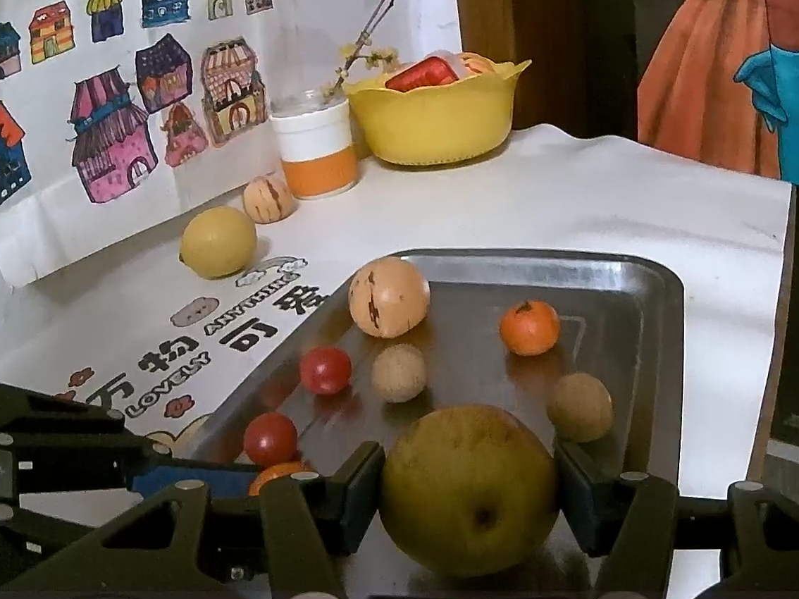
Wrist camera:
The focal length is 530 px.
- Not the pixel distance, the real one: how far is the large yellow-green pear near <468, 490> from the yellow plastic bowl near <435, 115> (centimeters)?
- Around 44.9 cm
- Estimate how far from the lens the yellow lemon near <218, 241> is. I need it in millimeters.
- Around 359 mm
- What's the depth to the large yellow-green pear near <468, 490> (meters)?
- Around 0.113 m
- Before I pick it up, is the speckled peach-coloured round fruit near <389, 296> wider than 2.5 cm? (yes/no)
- Yes
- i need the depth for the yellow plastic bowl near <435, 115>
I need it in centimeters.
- Around 48.8 cm
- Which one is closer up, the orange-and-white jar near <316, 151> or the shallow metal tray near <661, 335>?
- The shallow metal tray
